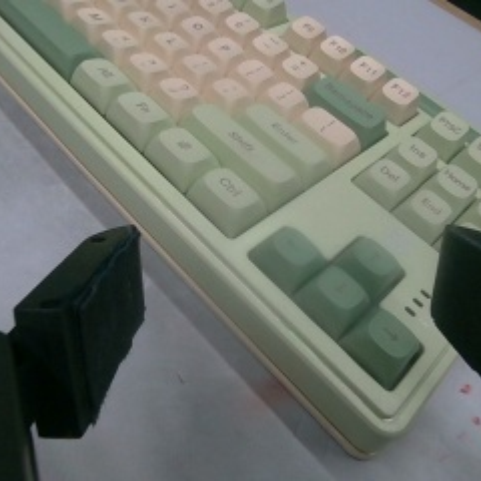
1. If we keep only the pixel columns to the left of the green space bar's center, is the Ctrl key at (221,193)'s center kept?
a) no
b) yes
a
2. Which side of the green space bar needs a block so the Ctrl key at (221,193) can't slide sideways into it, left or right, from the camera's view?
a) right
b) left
a
